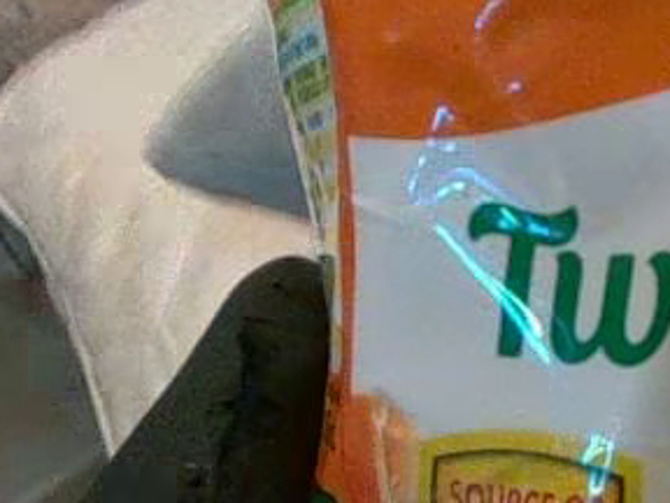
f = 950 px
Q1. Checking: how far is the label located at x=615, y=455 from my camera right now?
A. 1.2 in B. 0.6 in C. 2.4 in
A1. C

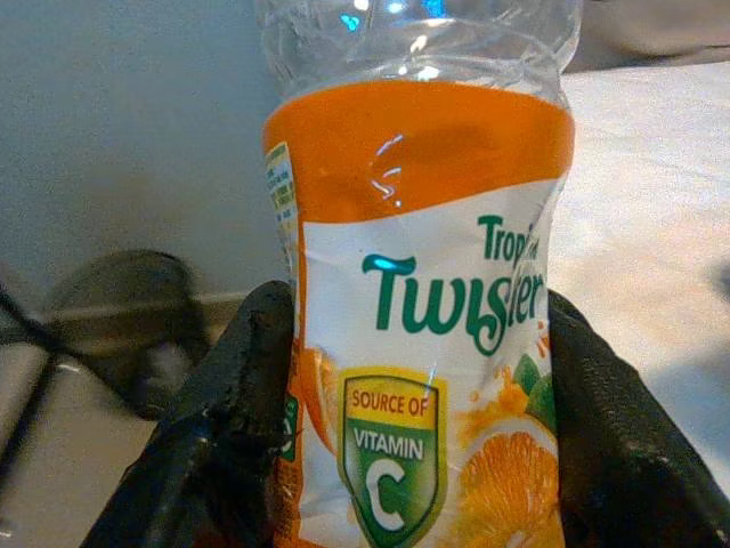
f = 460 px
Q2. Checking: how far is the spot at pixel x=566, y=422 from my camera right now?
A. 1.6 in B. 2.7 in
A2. B

